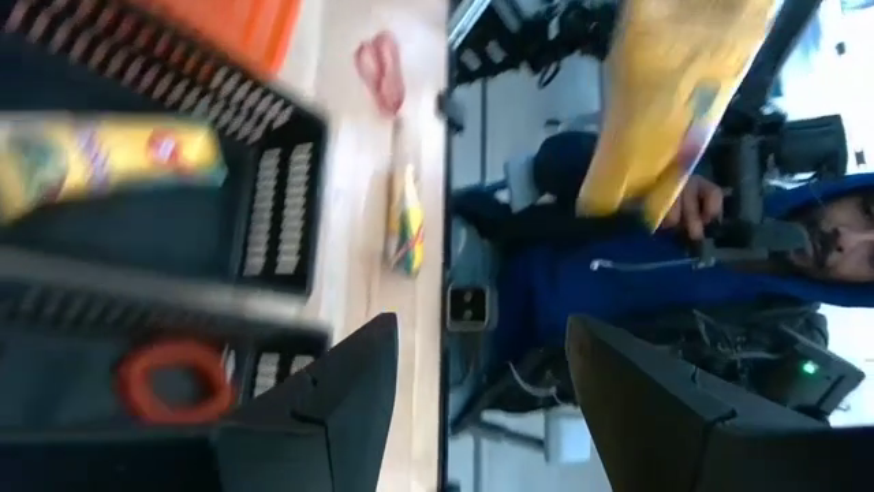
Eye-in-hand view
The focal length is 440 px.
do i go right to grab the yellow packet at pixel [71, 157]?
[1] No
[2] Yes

1

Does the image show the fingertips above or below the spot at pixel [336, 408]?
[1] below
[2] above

2

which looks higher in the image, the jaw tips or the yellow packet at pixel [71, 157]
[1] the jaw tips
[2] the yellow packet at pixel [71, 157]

2

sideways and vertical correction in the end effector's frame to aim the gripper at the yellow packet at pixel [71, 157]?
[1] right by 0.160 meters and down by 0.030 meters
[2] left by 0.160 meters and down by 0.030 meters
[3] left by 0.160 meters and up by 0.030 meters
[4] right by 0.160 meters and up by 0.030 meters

3

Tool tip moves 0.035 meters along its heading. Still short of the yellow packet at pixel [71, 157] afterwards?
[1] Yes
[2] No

1

